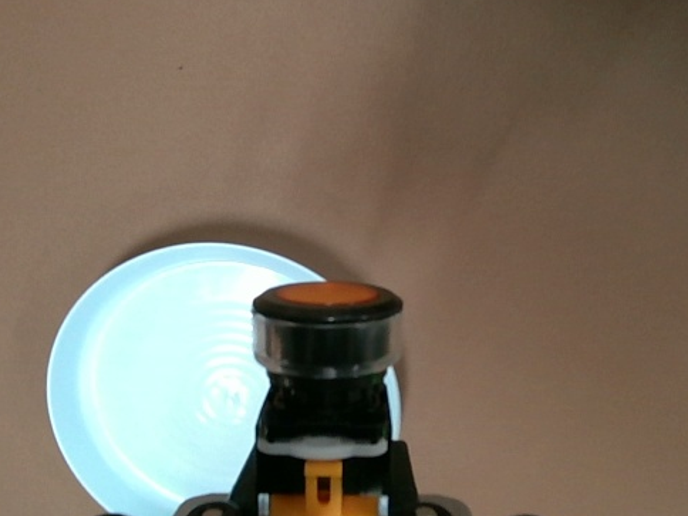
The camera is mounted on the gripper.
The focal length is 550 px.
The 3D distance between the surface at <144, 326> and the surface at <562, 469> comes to 10 inches.
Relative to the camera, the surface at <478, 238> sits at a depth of 11 inches.
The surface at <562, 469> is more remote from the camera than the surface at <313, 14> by 2 inches.
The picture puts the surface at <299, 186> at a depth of 11 inches.
